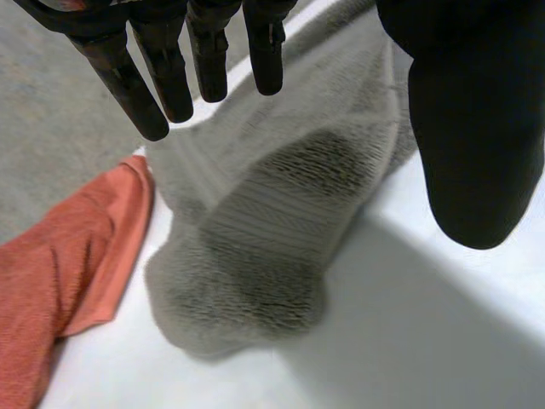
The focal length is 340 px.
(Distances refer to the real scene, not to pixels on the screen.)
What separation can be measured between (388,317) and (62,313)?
266 millimetres

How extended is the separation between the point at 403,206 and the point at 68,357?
0.885 feet

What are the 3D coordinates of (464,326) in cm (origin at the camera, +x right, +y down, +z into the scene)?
(7.6, 4.8, 13.2)

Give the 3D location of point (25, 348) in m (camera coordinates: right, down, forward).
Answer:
(-0.183, 0.104, 0.245)

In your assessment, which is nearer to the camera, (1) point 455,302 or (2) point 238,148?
(1) point 455,302

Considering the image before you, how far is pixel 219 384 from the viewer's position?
0.580 feet

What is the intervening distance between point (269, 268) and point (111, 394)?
14.4cm

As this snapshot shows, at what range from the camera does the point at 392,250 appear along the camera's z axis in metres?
0.168

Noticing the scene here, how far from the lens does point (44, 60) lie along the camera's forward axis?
1.631 ft

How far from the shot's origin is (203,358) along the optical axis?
0.637 ft

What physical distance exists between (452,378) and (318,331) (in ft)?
0.199

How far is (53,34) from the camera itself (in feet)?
1.606

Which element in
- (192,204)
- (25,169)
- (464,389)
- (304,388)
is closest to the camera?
(464,389)

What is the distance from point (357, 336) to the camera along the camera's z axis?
15.2 centimetres

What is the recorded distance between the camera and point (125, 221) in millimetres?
341

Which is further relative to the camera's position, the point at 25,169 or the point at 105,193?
the point at 25,169

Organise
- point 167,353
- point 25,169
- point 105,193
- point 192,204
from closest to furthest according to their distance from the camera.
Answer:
1. point 167,353
2. point 192,204
3. point 105,193
4. point 25,169

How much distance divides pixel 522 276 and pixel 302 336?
0.099m

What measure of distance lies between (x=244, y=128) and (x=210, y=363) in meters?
0.243

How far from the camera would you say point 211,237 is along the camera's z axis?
16.6 cm

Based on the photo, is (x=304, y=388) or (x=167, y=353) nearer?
(x=304, y=388)

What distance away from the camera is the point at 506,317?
0.416ft

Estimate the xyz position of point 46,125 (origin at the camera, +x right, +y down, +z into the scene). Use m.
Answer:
(-0.364, -0.131, 0.532)
